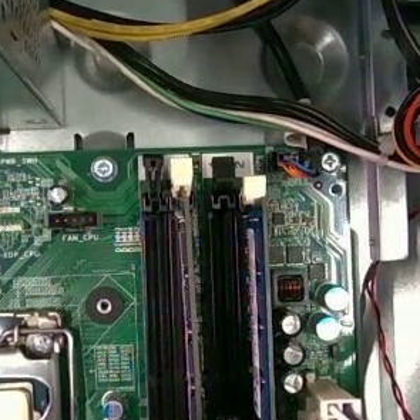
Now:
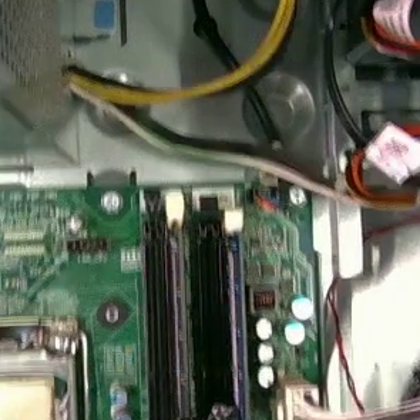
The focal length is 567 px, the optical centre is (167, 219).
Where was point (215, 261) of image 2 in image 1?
[231, 239]
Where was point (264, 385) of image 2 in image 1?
[290, 393]
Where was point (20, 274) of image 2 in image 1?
out of view
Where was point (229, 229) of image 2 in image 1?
[249, 199]
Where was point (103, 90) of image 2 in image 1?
[91, 24]
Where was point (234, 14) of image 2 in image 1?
out of view
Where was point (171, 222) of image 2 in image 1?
[177, 191]
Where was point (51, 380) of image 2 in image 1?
[30, 387]
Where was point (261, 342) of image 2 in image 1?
[287, 340]
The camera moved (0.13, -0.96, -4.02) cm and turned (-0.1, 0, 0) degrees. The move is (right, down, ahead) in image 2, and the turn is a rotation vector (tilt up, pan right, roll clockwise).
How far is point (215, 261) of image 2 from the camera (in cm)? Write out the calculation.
Same point in image 1: (231, 239)
Lens distortion: small
Without the rotation = (231, 239) rotated by (0.1, 0, 0) degrees = (231, 238)
Disparity in y = 238 - 261 = -23 px
Pixels from centre = 238 - 219 = 19 px
Depth = (focal length × move down - pixels from centre × move ahead) / disparity = (567 × (-0.96) - 19 × (-4.02)) / (-23) = (-544.32 - (-76.38)) / (-23) = -467.94 / (-23) = 20.3 cm
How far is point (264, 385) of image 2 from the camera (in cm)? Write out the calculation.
Same point in image 1: (290, 393)
Lens distortion: small
Without the rotation = (290, 393) rotated by (0.1, 0, 0) degrees = (290, 392)
Disparity in x = 290 - 264 = 26 px
Pixels from centre = 290 - 167 = 123 px
Depth = (focal length × move right - pixels from centre × move ahead) / disparity = (567 × 0.13 - 123 × (-4.02)) / 26 = (73.71 - (-494.46)) / 26 = 568.17 / 26 = 21.9 cm
